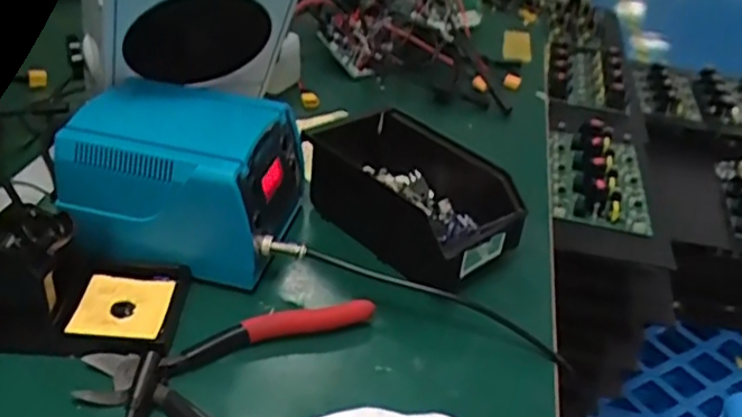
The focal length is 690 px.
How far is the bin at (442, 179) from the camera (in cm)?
54.6
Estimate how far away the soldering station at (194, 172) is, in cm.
50.9
